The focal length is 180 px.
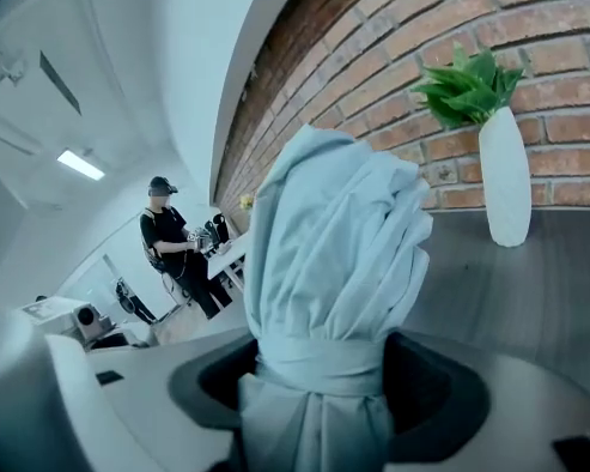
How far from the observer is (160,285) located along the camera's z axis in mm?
3379

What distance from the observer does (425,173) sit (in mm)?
351

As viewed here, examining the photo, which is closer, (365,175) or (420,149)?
(365,175)

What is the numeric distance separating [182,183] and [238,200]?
2.335 metres

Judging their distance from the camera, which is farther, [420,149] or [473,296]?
[420,149]

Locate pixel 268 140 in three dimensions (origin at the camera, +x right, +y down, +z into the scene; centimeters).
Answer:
(-13.6, -46.0, 82.7)

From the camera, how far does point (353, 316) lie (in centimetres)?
7.2

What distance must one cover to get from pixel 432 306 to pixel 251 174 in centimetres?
128.1

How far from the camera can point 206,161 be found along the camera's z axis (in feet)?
4.981

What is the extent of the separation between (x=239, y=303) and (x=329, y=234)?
0.553 metres

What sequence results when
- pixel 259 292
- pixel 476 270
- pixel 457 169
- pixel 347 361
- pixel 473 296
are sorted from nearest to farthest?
pixel 347 361, pixel 259 292, pixel 473 296, pixel 476 270, pixel 457 169

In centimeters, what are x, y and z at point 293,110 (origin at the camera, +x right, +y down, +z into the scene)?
(-1.6, -44.7, 57.7)

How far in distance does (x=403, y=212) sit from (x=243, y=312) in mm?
515

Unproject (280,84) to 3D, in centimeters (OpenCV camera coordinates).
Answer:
(-6.8, -54.0, 54.4)

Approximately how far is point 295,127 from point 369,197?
673mm

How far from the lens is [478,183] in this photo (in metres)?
0.256

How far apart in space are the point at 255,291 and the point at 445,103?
312 millimetres

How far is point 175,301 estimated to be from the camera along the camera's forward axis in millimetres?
3470

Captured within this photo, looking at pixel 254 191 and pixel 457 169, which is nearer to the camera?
pixel 457 169

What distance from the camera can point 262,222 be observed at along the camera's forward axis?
0.094m

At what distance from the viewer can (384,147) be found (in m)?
0.403

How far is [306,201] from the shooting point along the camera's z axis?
8.8cm

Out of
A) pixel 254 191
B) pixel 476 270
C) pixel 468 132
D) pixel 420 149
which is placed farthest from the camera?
pixel 254 191
